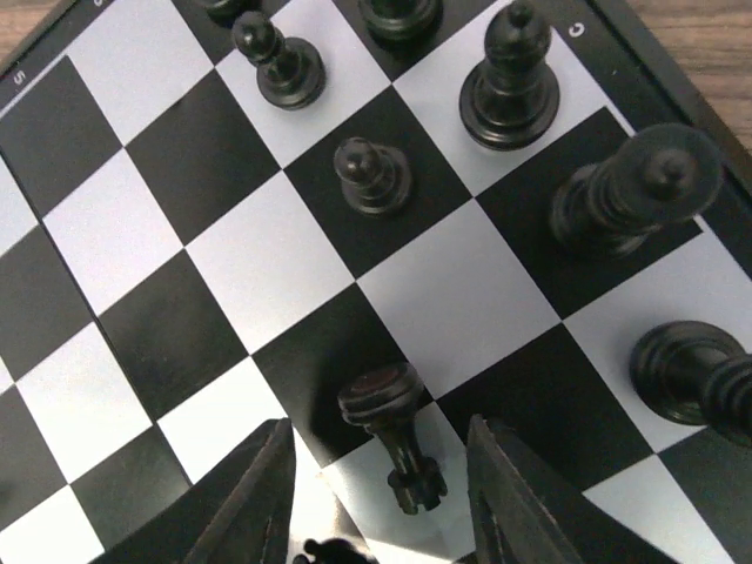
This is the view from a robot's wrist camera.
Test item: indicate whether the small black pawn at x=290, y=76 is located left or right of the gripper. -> left
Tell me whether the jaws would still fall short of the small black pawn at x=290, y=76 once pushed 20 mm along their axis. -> yes
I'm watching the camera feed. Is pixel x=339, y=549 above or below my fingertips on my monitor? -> below
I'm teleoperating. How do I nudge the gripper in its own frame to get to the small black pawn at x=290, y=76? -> 20 mm to the left; 70 mm up; 35 mm forward
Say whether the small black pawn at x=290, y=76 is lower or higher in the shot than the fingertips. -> higher
